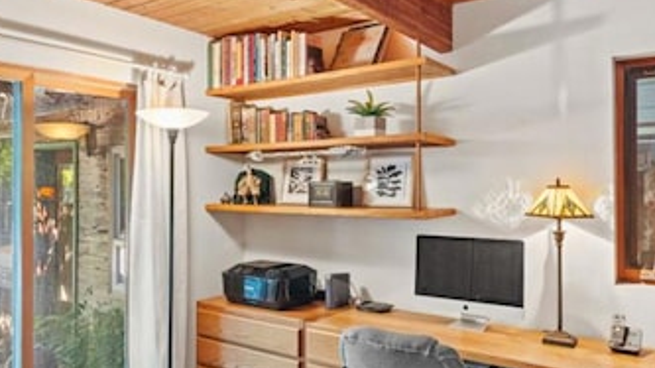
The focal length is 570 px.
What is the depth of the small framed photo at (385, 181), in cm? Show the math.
Endpoints: (388, 155), (388, 206)
Actual size ≈ 28.5 cm
Apparent size = 206 - 155 = 51 px
Depth = focal length * actual size / apparent size = 570 * 28.5 / 51 = 318.5 cm
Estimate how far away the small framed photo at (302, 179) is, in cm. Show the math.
Endpoints: (305, 154), (304, 205)
Actual size ≈ 31.2 cm
Apparent size = sqrt((305 - 304)^2 + (205 - 154)^2) = 51 px
Depth = focal length * actual size / apparent size = 570 * 31.2 / 51 = 348.7 cm
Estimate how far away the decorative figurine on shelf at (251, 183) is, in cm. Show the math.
Endpoints: (233, 186), (274, 186)
Actual size ≈ 26.4 cm
Apparent size = 274 - 233 = 41 px
Depth = focal length * actual size / apparent size = 570 * 26.4 / 41 = 367.0 cm
